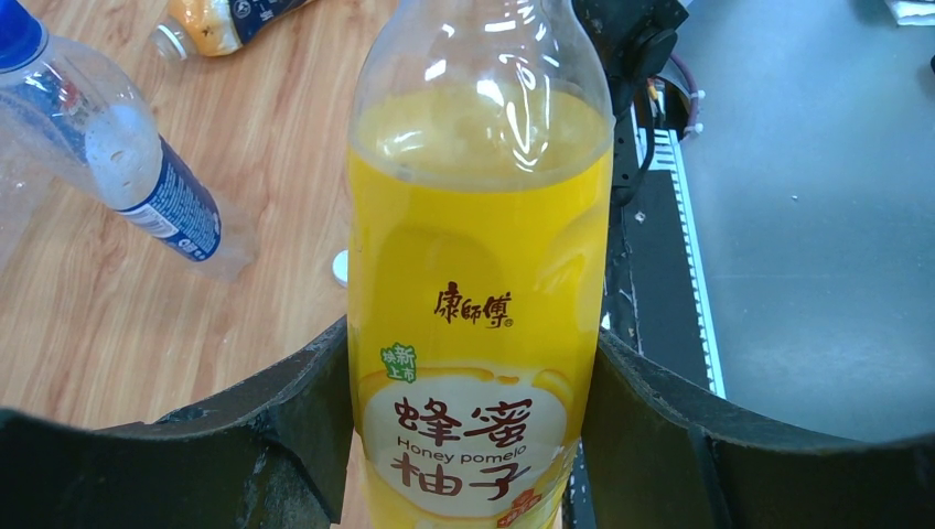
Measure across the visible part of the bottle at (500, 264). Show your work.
Physical size ≈ 5.2 cm
Edges: (348, 264), (603, 264)
Size in the image = 603 − 348 = 255 px
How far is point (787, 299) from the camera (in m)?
0.412
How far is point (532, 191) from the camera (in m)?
0.080
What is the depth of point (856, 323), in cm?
40.8
